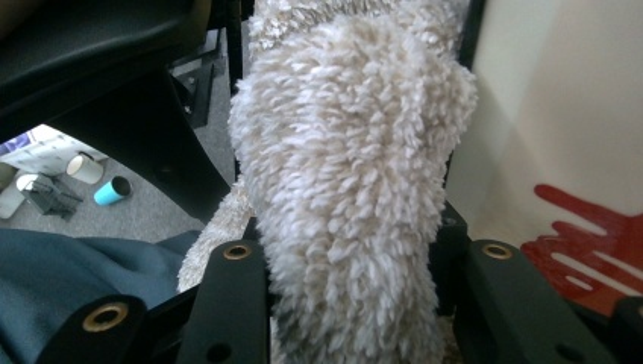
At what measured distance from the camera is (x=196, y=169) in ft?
1.017

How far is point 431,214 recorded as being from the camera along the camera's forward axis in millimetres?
76

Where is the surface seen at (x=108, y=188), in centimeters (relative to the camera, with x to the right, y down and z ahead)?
(-75.2, 2.5, 116.1)

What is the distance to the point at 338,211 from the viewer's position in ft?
0.236

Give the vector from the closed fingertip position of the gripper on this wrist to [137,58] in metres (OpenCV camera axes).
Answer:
(-0.103, -0.070, 0.056)

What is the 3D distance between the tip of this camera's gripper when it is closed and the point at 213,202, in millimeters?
270

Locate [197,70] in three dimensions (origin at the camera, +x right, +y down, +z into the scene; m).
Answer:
(-0.511, -0.464, 1.368)

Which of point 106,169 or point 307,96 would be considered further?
point 106,169

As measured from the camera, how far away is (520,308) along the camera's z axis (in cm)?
5.8

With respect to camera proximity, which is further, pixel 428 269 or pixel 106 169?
pixel 106 169

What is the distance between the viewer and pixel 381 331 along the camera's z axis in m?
0.068

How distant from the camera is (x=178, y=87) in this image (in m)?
1.274

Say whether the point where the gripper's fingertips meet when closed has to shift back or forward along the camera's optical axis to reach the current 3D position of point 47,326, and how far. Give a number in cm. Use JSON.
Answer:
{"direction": "forward", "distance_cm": 4.5}

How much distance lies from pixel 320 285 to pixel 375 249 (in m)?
0.014

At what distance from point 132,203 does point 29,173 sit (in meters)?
0.517

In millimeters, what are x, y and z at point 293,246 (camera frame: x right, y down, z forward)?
(-6, 14, 72)

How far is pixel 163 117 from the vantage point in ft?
0.814

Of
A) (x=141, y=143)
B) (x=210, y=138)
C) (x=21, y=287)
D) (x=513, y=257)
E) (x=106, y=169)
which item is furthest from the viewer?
(x=106, y=169)

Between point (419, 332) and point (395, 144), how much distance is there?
0.042 metres

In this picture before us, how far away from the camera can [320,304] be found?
2.70 inches

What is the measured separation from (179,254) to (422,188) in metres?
0.215

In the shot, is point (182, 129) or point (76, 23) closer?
point (76, 23)

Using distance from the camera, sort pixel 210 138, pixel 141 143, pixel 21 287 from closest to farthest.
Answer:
1. pixel 21 287
2. pixel 141 143
3. pixel 210 138

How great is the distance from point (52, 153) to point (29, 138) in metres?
0.087

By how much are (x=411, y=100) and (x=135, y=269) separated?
0.214 metres

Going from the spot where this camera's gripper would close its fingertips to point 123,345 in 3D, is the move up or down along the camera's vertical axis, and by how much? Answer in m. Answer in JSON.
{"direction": "down", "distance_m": 0.020}

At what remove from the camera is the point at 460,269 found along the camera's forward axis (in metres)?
0.078
